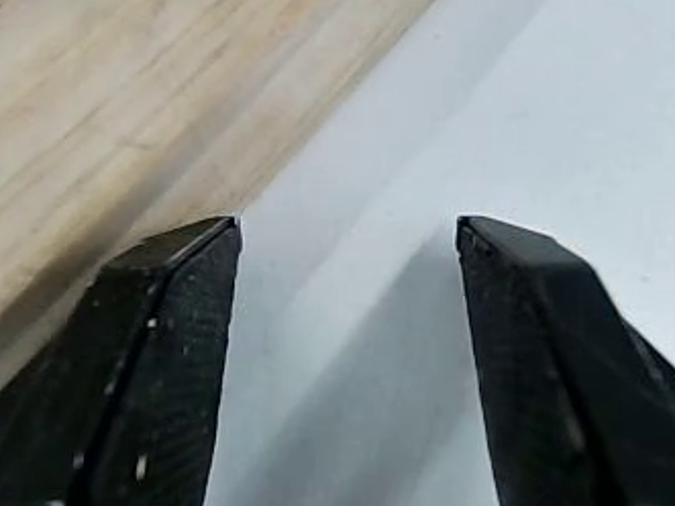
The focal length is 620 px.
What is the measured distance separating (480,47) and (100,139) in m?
0.075

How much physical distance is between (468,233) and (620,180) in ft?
0.111

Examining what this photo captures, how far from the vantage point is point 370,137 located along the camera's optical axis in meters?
0.114

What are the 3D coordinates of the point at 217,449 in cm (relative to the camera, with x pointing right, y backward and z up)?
(-1.7, -9.4, -2.8)

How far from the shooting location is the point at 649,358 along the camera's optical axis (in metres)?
0.062

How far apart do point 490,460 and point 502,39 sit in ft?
0.258

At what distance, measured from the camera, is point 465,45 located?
0.119m

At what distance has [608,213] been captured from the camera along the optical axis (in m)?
0.107

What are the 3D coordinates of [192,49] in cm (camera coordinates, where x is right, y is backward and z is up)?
(-2.1, -8.8, 2.9)

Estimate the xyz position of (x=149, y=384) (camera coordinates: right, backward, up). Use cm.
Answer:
(-1.9, -6.6, -1.3)

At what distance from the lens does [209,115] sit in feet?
0.280

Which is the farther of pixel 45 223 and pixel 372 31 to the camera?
pixel 372 31

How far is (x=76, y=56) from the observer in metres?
0.087

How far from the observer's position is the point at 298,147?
4.46 inches

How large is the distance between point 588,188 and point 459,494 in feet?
0.183

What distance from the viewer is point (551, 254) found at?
0.077 meters

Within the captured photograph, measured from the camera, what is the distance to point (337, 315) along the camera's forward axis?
0.335 ft

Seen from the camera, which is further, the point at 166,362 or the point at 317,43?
the point at 317,43
